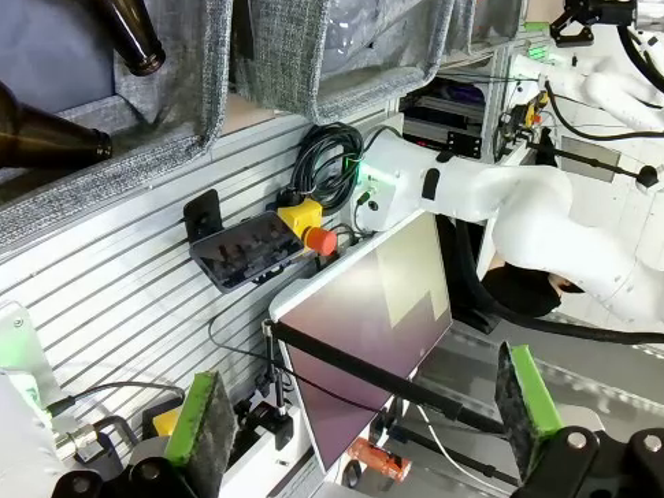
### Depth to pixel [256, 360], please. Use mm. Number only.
849

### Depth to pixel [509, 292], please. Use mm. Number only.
2343

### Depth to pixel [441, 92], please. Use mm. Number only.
2266

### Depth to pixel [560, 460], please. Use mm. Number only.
84

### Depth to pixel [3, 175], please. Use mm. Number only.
251

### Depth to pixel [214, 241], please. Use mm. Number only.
580

